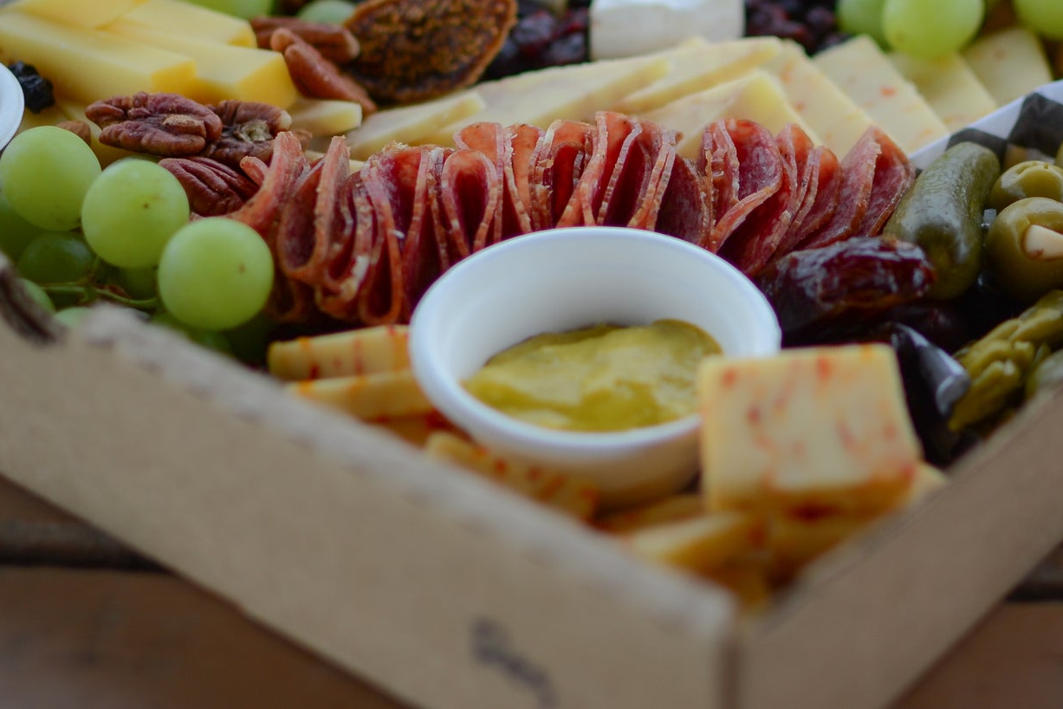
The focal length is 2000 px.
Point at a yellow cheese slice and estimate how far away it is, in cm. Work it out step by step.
Pixel: (562, 94)
Edge pixels: (431, 139), (670, 66)
Apparent size = √((670 − 431)² + (139 − 66)²) = 250 px
Actual size ≈ 5.3 cm
Distance from the camera = focal length × actual size ÷ apparent size = 2000 × 5.3 ÷ 250 = 42.4 cm
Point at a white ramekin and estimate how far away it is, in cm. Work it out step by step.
Pixel: (574, 302)
Edge pixels: (409, 343), (780, 336)
Apparent size = √((780 − 409)² + (343 − 336)²) = 371 px
Actual size ≈ 6.1 cm
Distance from the camera = focal length × actual size ÷ apparent size = 2000 × 6.1 ÷ 371 = 32.9 cm
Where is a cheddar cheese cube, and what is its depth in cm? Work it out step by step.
Pixel: (805, 431)
Edge pixels: (701, 432), (913, 431)
Apparent size = √((913 − 701)² + (432 − 431)²) = 212 px
Actual size ≈ 3.1 cm
Distance from the camera = focal length × actual size ÷ apparent size = 2000 × 3.1 ÷ 212 = 29.2 cm
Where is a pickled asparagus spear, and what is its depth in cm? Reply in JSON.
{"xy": [1058, 326], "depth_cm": 35.0}
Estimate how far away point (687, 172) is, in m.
0.37
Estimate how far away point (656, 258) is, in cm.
33.8
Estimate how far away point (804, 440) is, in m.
0.29
